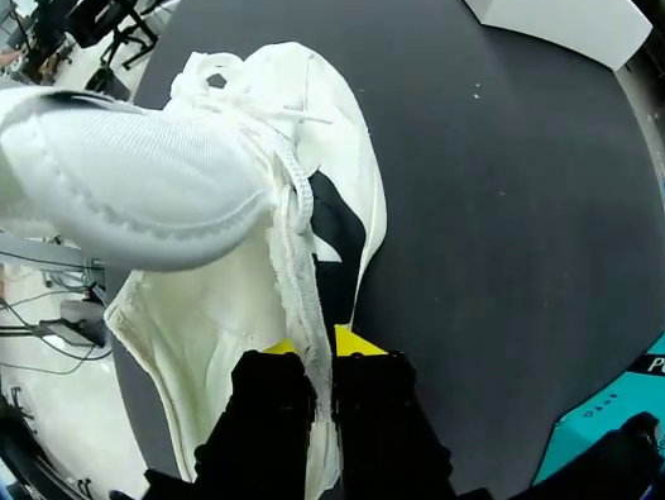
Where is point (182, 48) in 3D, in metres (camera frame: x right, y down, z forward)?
(-0.176, -0.232, 0.209)

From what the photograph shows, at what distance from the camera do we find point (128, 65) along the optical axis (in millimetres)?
1135

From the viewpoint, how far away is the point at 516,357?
0.501ft

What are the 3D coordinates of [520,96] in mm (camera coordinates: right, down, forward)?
(176, -137, 171)

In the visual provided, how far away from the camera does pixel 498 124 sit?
0.171m

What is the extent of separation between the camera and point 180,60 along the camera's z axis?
0.207 meters

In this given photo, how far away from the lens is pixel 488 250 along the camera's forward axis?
0.163 m

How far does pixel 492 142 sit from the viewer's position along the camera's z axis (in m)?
0.170

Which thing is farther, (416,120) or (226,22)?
(226,22)

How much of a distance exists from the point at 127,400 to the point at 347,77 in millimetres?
366

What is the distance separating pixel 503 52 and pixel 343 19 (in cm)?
17.2

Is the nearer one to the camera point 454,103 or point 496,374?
point 496,374

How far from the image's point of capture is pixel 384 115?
17.9cm

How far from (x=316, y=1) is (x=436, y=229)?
275mm

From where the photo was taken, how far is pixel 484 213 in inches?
6.53

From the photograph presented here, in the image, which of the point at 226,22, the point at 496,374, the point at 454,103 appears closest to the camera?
the point at 496,374

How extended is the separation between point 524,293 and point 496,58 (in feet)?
0.724

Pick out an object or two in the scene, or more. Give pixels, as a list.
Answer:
- shoebox [646, 384]
